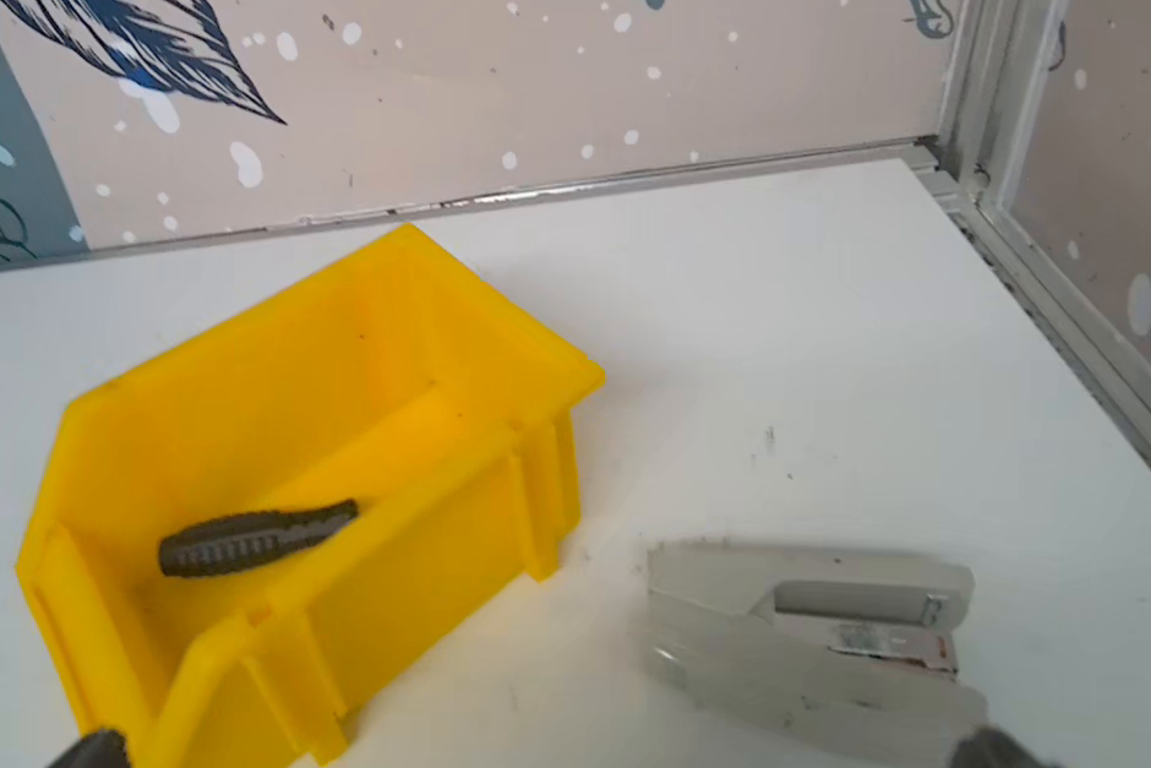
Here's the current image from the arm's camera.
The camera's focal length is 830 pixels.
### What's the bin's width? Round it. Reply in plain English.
The estimated width of the bin is 5 in.

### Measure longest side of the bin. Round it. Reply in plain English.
The length of the bin is about 8 in.

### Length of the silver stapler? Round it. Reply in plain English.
The physical length of the silver stapler comes to roughly 4 in.

